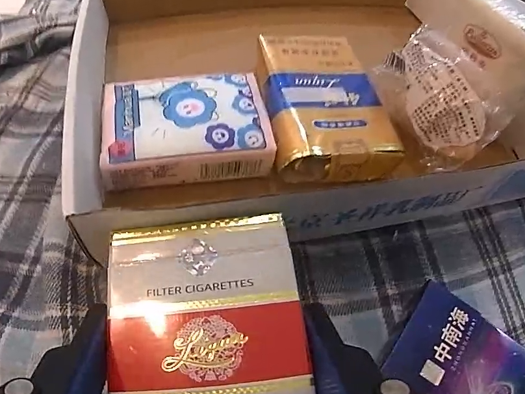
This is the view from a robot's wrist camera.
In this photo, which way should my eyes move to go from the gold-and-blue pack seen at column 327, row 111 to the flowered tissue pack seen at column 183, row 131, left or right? left
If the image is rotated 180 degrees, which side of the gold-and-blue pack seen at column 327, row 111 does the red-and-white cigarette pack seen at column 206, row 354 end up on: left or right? right
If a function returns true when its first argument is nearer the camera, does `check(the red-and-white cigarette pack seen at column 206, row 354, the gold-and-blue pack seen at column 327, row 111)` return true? yes
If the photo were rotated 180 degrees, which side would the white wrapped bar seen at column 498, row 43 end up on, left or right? left
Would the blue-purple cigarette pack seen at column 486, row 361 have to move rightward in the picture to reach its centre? no
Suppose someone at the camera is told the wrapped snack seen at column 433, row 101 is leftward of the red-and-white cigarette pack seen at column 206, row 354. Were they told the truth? no
